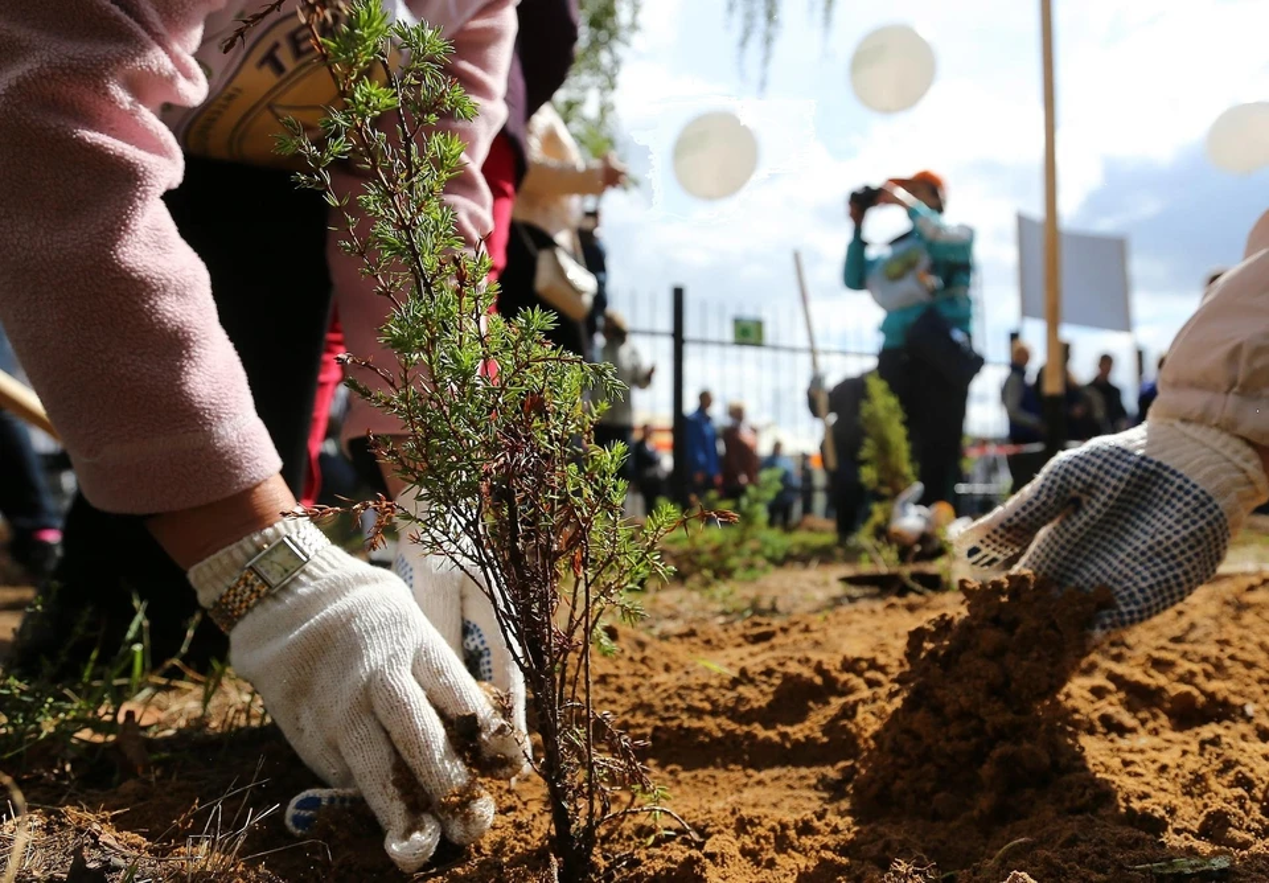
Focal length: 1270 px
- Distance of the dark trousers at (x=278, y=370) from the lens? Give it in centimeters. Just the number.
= 149.1
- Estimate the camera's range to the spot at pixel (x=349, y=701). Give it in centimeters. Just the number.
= 104.1
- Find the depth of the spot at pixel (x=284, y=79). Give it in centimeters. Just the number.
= 125.9
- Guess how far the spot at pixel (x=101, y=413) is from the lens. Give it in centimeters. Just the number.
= 105.2
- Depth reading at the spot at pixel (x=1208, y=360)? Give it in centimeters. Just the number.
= 114.2
